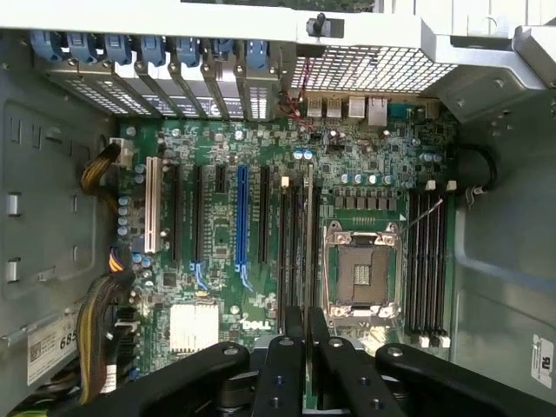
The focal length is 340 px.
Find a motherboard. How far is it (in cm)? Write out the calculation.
Position in the image: (248, 221)
Opposite edges: (125, 247), (453, 225)
Span in the image = sqrt((453 - 125)^2 + (247 - 225)^2) = 329 px
Actual span: about 31.3 cm
Distance from the camera = focal length * actual span / span in the image = 340 * 31.3 / 329 = 32.3 cm
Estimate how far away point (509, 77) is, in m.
0.201
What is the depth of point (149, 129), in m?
0.319
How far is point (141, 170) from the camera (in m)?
0.312
